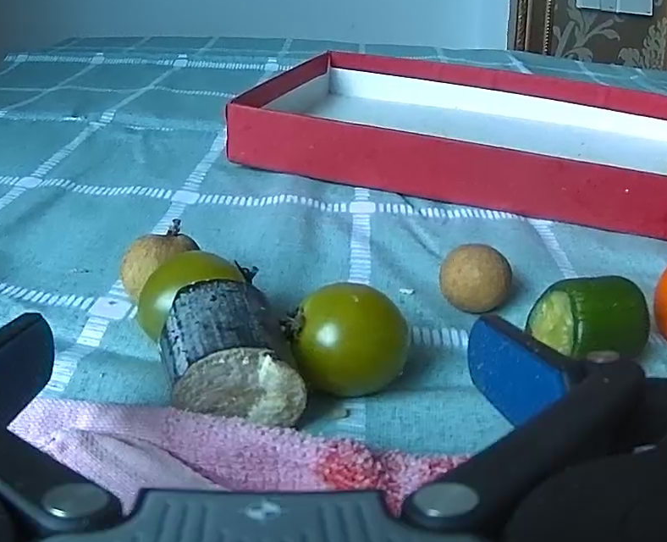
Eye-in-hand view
the point at (388,254) depth (millimetres):
272
lens-to-point at (633,428) distance (millimetres):
92
distance camera to the point at (0,151) (millimetres):
349
camera-to-point at (454,94) distance (millimetres):
466
